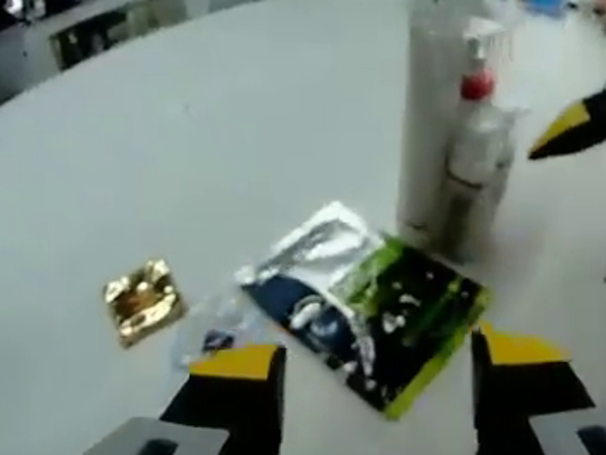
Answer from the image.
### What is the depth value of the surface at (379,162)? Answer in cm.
37.1 centimetres.

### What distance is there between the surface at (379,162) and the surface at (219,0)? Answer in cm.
101.5 centimetres.

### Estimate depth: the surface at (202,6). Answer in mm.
2406 millimetres.

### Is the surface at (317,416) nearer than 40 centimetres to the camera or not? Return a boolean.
True

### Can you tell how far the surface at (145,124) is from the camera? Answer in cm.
48.9 centimetres.

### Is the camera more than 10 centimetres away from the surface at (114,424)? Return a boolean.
True

